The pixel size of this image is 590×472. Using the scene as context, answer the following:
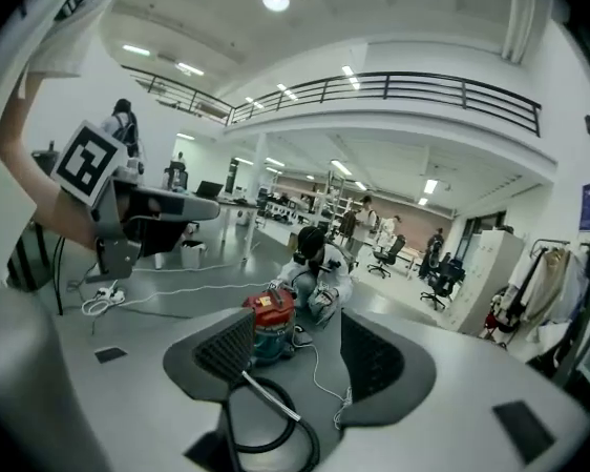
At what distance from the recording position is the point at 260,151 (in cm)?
375.5

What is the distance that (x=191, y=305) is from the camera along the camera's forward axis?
3.716 feet

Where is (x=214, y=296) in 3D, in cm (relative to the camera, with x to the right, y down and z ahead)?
(-73.7, 56.4, 132.8)

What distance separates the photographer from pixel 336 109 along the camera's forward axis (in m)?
2.29

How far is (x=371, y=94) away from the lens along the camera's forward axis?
2.14 metres

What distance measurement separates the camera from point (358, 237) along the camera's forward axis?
11.054ft

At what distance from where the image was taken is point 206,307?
3.854 ft

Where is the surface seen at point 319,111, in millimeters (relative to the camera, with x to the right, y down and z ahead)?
(465, -2312, 2495)

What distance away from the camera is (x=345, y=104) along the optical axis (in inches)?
85.61

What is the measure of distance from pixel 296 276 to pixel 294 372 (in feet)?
2.29

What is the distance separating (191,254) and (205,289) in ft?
1.40

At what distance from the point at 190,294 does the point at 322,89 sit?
432.6 centimetres

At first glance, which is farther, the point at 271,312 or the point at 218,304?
the point at 218,304

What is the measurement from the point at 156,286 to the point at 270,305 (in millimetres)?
1179

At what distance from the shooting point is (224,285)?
1540 mm

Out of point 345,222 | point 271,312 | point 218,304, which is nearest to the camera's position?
point 271,312

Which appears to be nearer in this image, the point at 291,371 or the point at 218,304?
the point at 291,371

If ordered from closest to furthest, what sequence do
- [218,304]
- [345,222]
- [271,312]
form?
[271,312], [218,304], [345,222]

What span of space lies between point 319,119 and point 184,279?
3316 millimetres

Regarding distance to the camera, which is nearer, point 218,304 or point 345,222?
point 218,304

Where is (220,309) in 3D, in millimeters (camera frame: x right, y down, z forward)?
(-621, 622, 1207)

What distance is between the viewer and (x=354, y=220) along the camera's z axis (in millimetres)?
3040

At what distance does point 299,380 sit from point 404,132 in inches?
119.98
